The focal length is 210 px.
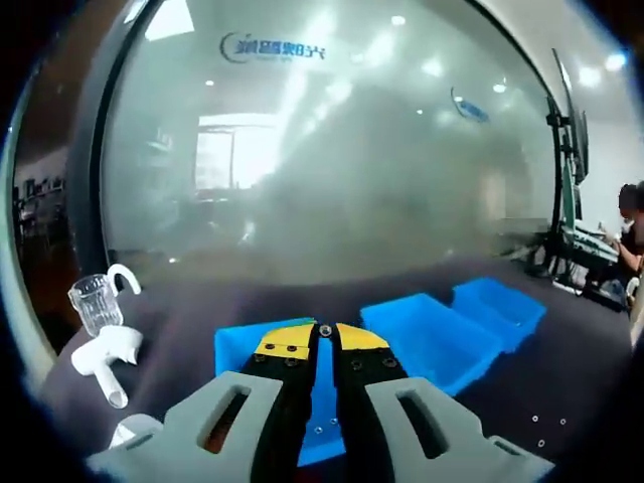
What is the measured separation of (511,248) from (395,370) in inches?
45.73

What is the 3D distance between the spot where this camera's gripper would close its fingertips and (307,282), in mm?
355

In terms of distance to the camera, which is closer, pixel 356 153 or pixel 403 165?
pixel 356 153

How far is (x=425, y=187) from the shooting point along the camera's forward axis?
513 mm

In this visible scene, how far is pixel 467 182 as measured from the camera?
56.7 cm

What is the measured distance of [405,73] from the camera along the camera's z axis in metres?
0.42

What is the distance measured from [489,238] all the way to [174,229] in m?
1.01

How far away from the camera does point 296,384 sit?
5.7 cm

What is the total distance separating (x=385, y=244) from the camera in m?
0.51

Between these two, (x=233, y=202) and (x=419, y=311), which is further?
(x=233, y=202)

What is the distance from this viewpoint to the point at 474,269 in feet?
1.71

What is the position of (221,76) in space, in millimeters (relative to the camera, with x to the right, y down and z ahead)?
(-216, -314, 309)

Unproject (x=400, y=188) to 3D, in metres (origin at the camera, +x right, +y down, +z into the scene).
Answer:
(0.176, -0.104, 0.490)

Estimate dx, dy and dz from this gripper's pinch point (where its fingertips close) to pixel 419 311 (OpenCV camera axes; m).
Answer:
(0.136, 0.067, 0.153)

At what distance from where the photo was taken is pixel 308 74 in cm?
36.2

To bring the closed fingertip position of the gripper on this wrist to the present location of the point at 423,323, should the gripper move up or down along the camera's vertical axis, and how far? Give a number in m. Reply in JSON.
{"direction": "down", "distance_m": 0.084}

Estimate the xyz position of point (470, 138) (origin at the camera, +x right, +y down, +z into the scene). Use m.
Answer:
(0.466, -0.305, 0.538)

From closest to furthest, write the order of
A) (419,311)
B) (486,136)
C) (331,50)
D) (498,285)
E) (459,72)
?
(419,311), (498,285), (331,50), (459,72), (486,136)

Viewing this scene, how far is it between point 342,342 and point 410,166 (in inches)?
19.39

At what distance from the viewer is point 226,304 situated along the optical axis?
332 millimetres

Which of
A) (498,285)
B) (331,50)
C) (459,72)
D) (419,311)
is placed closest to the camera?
(419,311)

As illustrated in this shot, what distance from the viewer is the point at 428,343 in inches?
9.46

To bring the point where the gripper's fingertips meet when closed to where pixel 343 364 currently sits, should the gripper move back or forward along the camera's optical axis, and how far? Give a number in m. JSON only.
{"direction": "back", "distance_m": 0.055}

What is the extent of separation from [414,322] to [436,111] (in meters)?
0.54

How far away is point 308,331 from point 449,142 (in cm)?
63.2

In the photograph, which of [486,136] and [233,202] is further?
[486,136]

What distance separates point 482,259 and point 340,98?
0.68 m
